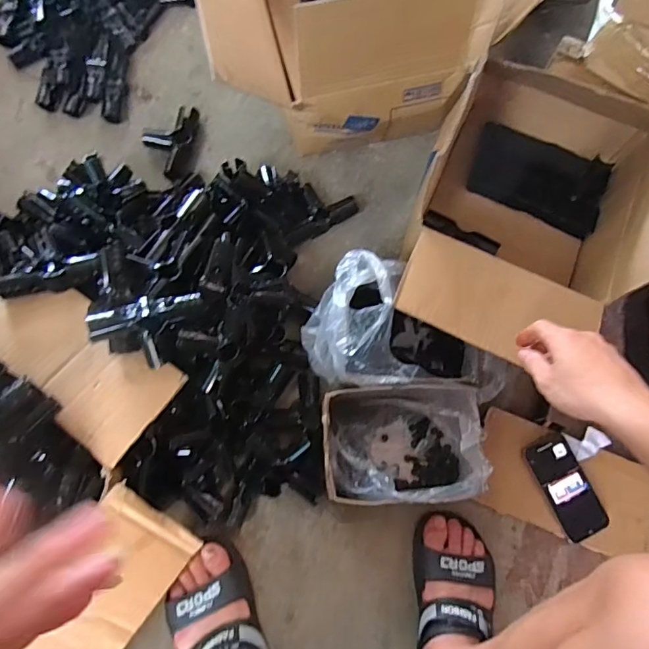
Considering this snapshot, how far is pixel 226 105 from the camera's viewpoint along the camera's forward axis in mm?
892

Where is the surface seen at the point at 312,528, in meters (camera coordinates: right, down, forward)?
(-0.016, 0.288, 0.682)

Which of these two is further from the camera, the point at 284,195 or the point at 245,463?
the point at 284,195

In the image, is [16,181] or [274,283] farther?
[16,181]

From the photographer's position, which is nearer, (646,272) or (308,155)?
(646,272)

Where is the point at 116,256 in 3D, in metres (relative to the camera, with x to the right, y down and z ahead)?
(-0.257, -0.084, 0.598)

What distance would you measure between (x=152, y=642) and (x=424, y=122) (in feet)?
2.860

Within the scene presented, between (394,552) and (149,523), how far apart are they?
341mm

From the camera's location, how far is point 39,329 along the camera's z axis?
606 mm

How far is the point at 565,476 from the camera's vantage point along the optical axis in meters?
0.708

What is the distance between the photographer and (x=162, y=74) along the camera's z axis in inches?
34.98

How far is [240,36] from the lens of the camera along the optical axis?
0.713 m

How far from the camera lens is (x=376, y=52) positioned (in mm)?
712

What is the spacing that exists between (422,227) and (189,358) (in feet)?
1.167

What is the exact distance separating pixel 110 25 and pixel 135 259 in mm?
522

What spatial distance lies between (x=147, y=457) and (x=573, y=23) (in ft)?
3.698

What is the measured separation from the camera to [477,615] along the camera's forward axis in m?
0.594

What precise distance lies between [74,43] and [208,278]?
565 millimetres

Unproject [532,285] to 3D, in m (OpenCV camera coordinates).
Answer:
(0.283, -0.052, 0.658)

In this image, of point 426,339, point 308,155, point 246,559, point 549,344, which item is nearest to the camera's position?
point 549,344

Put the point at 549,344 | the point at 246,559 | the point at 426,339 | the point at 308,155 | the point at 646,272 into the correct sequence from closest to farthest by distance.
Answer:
the point at 549,344 < the point at 646,272 < the point at 246,559 < the point at 426,339 < the point at 308,155

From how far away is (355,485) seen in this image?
2.092 ft

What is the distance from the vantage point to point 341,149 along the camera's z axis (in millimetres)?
843
